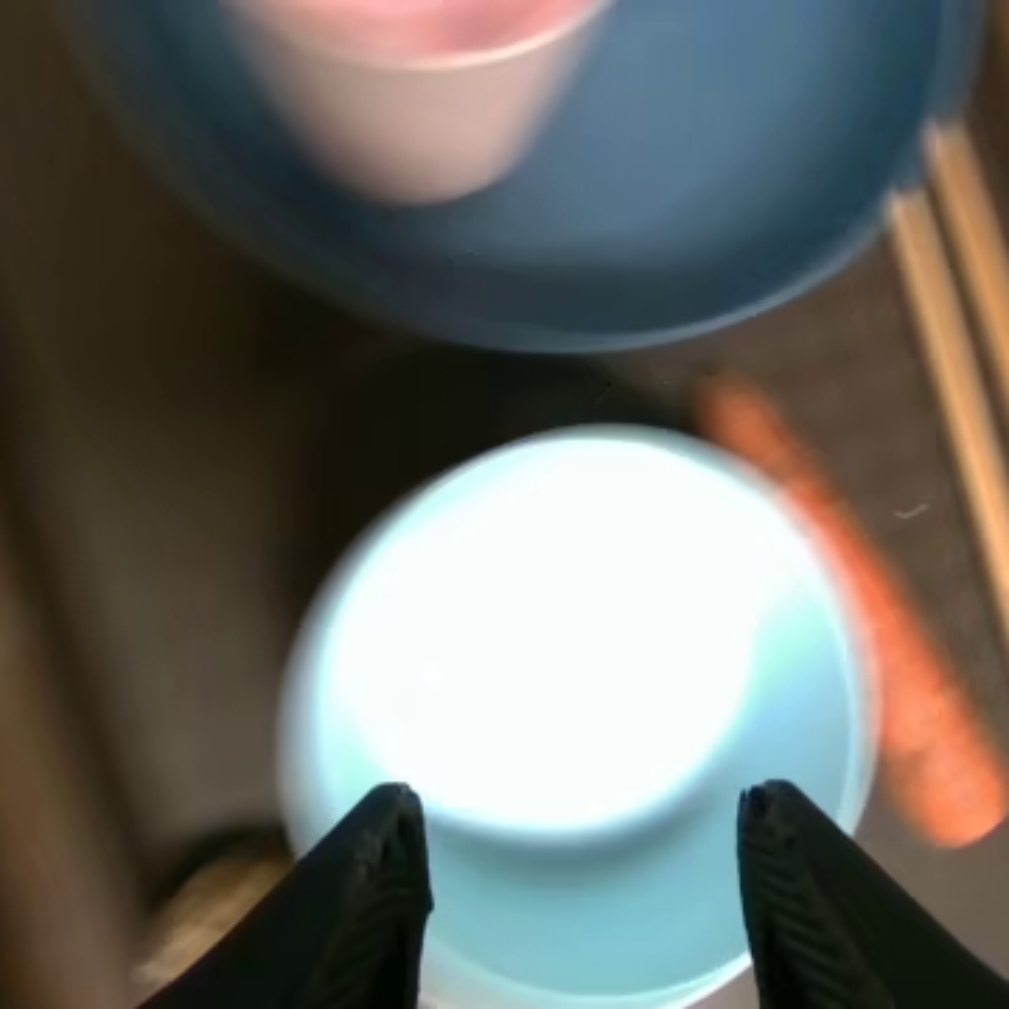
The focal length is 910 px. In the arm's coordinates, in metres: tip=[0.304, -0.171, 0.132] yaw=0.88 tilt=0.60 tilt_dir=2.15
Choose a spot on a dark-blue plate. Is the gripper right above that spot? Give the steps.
Dark-blue plate: at (693, 197)
Where the gripper would land: (474, 708)
Offset right in the picture ≈ 0.056 m
Offset up in the picture ≈ 0.136 m
Picture right, in the arm's axes = (cos(yaw), sin(yaw)) = (cos(0.88), sin(0.88)) = (0.637, 0.771)
Picture up, in the arm's axes = (-sin(yaw), cos(yaw)) = (-0.771, 0.637)
Move = offset right · picture right + offset up · picture up = 0.056 · (0.637, 0.771) + 0.136 · (-0.771, 0.637) = (-0.069, 0.130) m
Goal = tip + move = (0.304, -0.171) + (-0.069, 0.130) = (0.235, -0.041) m
Distance to move = √((-0.069)² + 0.130²) = 0.147 m
Lined up (within 0.02 m)? 0.147 ≥ 0.02, so no
